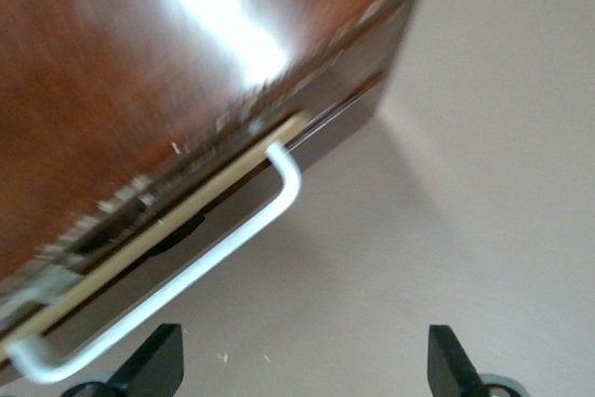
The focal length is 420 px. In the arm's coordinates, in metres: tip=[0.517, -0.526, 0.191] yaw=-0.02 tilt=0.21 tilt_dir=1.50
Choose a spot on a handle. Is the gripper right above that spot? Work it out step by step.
Handle: pixel (30, 354)
Spot straight below the gripper: (318, 289)
Error right in the picture: about -0.129 m
Error up in the picture: about -0.009 m
Picture right, in the arm's axes = (cos(yaw), sin(yaw)) = (cos(-0.02), sin(-0.02)) = (1.000, -0.020)
Picture up, in the arm's axes = (-sin(yaw), cos(yaw)) = (0.020, 1.000)
Move = error right * picture right + error up * picture up = -0.129 * (1.000, -0.020) + (-0.009) * (0.020, 1.000) = (-0.129, -0.006) m
New position = tip + move = (0.517, -0.526) + (-0.129, -0.006) = (0.388, -0.532) m
Distance to move = sqrt((-0.129)^2 + (-0.006)^2) = 0.129 m
Lined up (within 0.02 m)? 0.129 >= 0.02, so no
